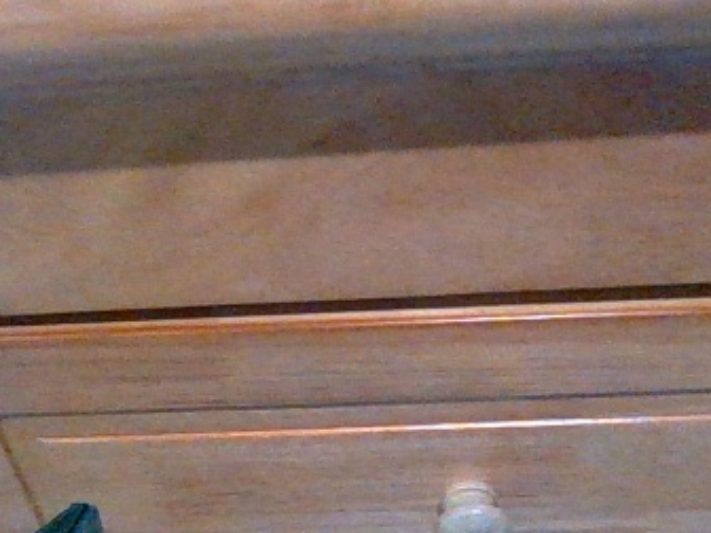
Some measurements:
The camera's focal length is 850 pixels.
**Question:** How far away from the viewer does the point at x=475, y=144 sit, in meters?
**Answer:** That's 0.196m.

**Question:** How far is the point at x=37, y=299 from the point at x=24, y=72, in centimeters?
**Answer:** ~6.8cm

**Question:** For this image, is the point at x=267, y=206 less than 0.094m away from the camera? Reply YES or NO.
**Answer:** NO

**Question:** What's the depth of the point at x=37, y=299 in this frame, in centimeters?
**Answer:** 22.7cm, roughly.

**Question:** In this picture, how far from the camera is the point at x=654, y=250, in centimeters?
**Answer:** 21.1cm from the camera.

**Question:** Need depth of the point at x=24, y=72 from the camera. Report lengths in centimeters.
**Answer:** Its depth is about 18.2cm.

